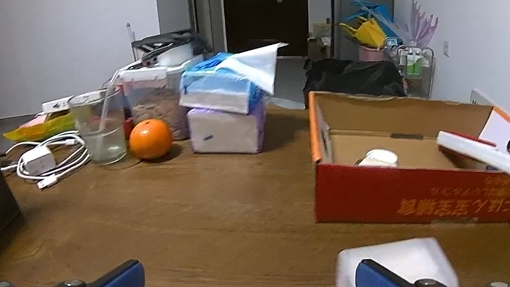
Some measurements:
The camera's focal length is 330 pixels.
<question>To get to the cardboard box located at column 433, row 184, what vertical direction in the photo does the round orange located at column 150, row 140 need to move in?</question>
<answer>Down.</answer>
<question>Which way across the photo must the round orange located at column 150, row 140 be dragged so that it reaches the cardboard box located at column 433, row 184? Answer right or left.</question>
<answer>Right.</answer>
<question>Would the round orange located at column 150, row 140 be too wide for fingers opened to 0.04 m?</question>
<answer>Yes.</answer>
